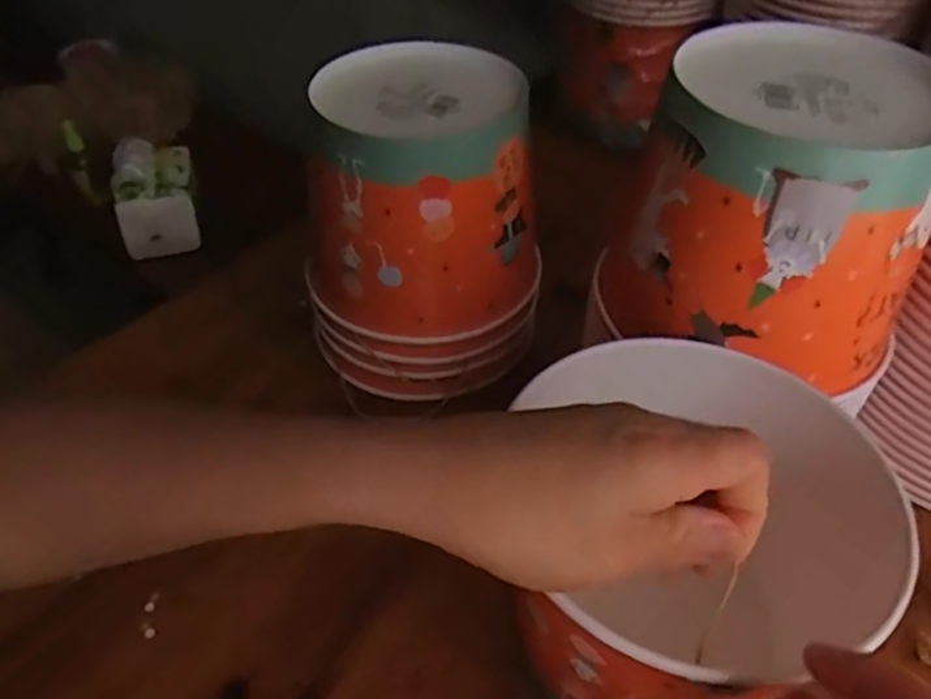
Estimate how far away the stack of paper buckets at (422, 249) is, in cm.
48.0
